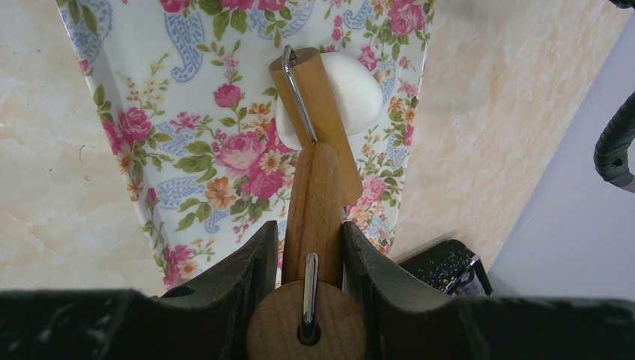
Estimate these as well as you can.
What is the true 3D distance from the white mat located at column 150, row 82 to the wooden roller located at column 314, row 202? 108 millimeters or so.
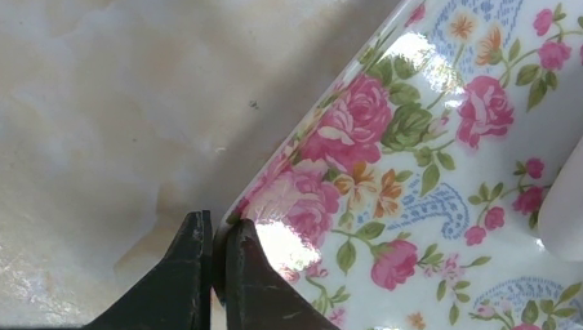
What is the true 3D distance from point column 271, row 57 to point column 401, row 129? 42 millimeters or so.
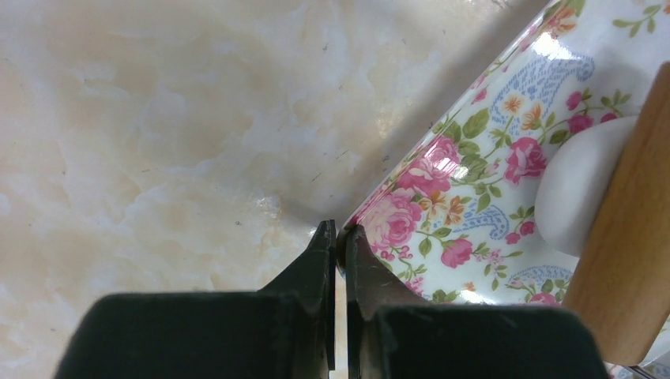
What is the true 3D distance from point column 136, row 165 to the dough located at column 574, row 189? 176 millimeters or so.
